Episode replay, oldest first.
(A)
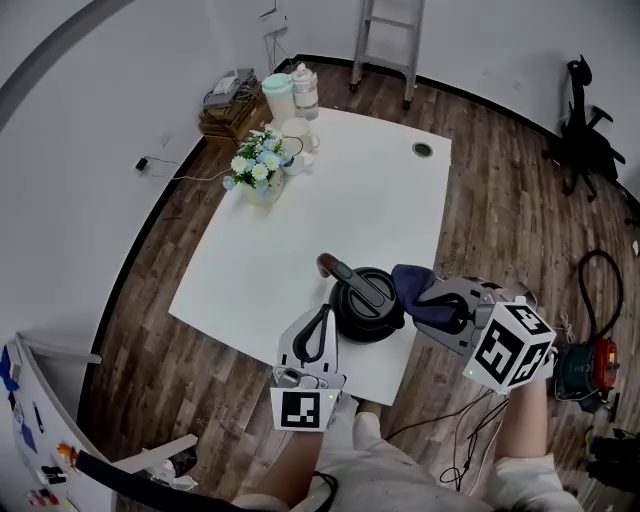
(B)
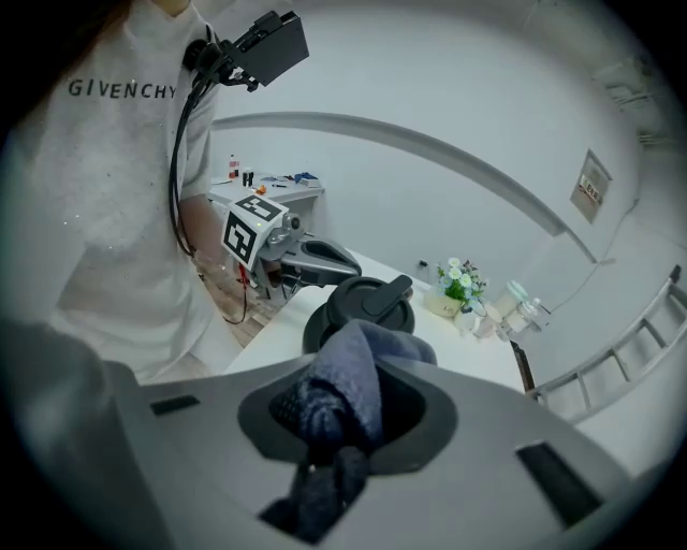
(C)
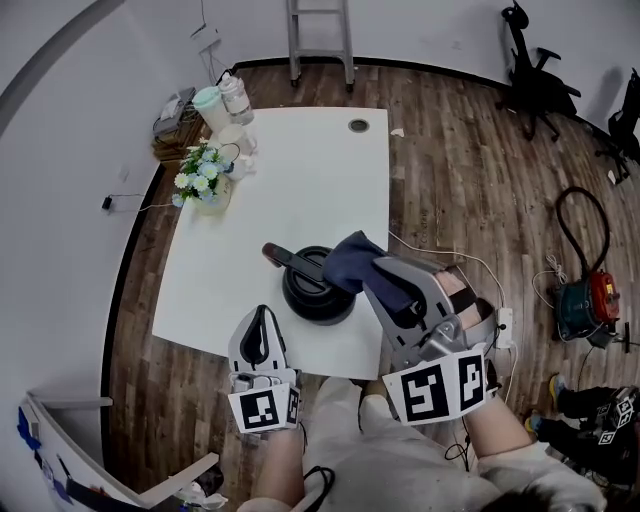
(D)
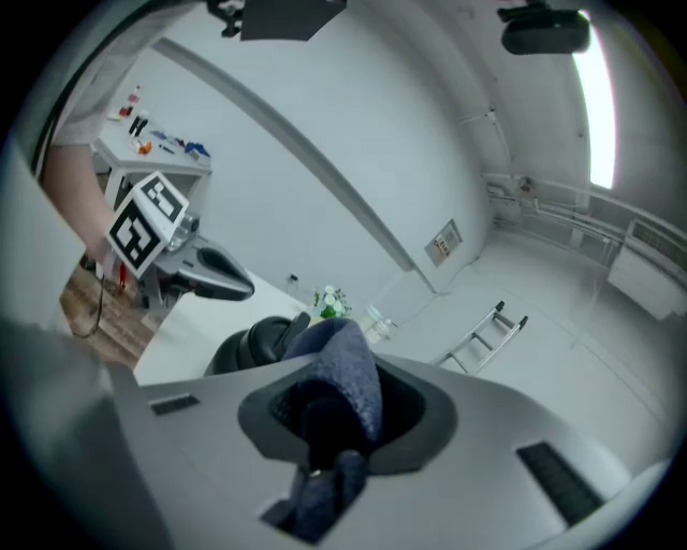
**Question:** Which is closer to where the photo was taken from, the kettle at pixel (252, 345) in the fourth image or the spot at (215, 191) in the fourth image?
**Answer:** kettle at pixel (252, 345) in the fourth image

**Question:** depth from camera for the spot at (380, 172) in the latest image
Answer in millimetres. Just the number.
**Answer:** 1358

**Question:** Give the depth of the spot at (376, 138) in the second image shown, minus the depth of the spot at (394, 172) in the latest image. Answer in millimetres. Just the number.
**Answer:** -192

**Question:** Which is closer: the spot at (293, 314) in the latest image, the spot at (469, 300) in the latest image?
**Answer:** spot at (293, 314) in the latest image

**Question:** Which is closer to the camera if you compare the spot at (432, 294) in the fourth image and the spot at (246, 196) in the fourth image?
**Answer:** spot at (246, 196) in the fourth image

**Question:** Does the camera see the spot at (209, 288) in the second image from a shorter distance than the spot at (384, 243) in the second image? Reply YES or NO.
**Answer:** YES

